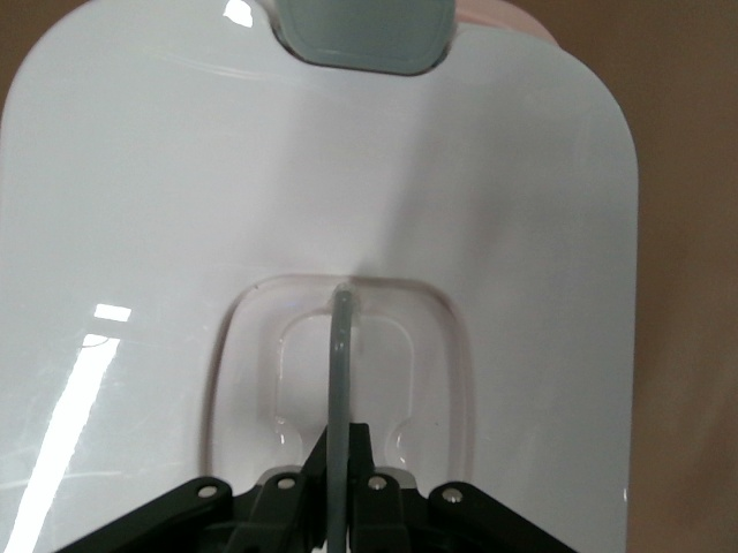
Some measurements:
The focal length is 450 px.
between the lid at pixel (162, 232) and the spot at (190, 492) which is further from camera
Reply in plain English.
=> Comparing the lid at pixel (162, 232) with the spot at (190, 492), the object at greater depth is the lid at pixel (162, 232).
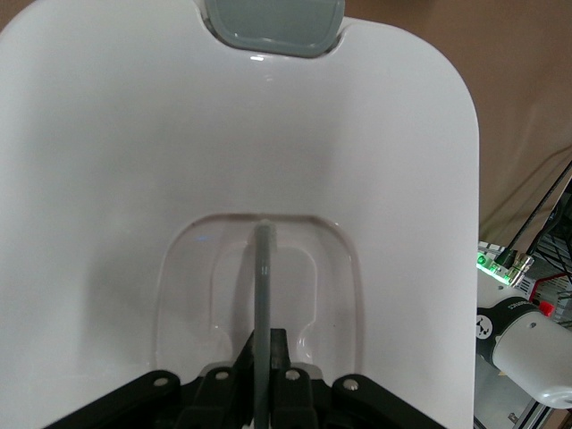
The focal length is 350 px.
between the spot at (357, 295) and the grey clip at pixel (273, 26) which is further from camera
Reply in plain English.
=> Comparing the spot at (357, 295) with the grey clip at pixel (273, 26), the object at greater depth is the spot at (357, 295).
